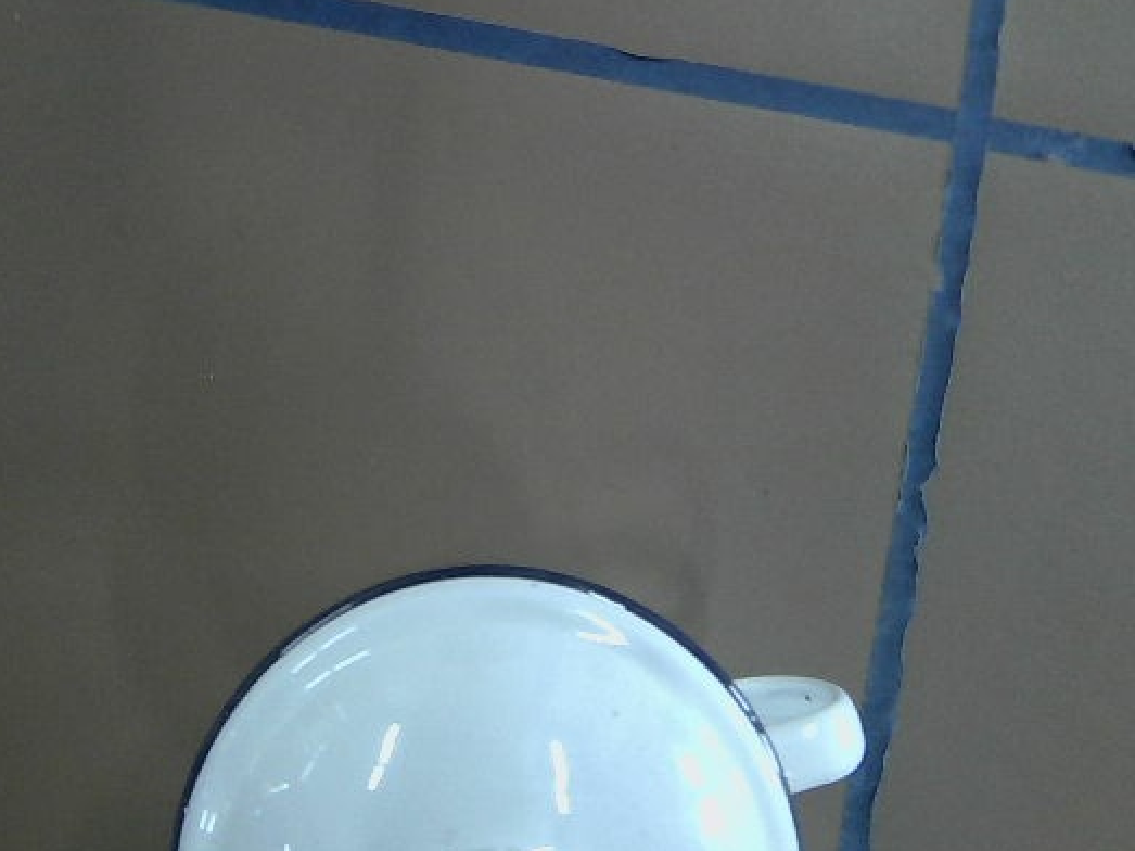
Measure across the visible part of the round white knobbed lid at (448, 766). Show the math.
Actual size: about 13.4 cm
Edge pixels: (194, 766), (856, 766)
Apparent size = 856 - 194 = 662 px
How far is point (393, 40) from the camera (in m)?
0.285
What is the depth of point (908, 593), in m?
0.281
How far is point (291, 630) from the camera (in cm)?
27.8
